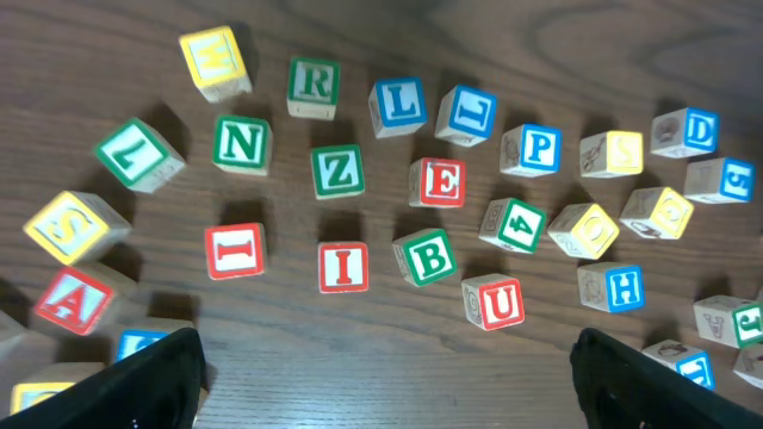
Any idea how wide the red-bordered cube at column 342, row 256 is?
Answer: I'd estimate 0.030 meters.
Distance, the red-bordered cube at column 342, row 256 to the block at column 78, row 227?
Answer: approx 0.146 meters
